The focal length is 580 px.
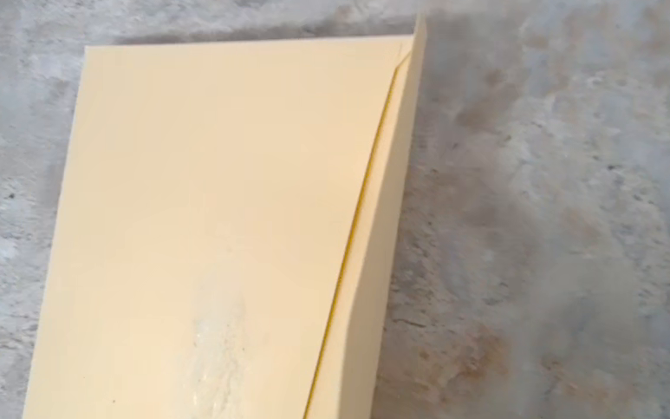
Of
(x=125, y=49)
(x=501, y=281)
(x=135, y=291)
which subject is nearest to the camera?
(x=501, y=281)

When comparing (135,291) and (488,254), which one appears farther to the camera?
(135,291)

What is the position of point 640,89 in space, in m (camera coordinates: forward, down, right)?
(0.147, -0.026, 0.074)

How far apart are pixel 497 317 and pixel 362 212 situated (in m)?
0.042

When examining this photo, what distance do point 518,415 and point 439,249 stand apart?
43 mm

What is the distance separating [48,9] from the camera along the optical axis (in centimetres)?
20.9

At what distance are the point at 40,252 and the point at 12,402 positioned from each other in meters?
0.045

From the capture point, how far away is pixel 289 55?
175mm

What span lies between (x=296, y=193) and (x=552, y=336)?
7.5 centimetres

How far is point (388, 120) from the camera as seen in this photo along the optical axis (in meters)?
0.160

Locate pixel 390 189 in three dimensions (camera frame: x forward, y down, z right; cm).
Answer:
(15.7, -0.4, 1.4)

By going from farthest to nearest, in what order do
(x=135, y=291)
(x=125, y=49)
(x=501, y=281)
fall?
(x=125, y=49) → (x=135, y=291) → (x=501, y=281)

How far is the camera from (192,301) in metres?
0.166

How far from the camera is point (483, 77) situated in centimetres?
15.9

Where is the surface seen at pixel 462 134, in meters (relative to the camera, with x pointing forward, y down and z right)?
(0.157, -0.017, 0.033)

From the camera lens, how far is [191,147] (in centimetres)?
17.7

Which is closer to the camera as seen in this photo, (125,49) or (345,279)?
(345,279)

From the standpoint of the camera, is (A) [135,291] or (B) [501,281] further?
(A) [135,291]

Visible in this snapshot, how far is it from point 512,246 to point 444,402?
0.040 meters

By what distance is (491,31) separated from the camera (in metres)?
0.161

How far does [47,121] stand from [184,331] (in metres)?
0.087

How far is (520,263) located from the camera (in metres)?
0.145

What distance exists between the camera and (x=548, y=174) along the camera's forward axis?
0.148 meters
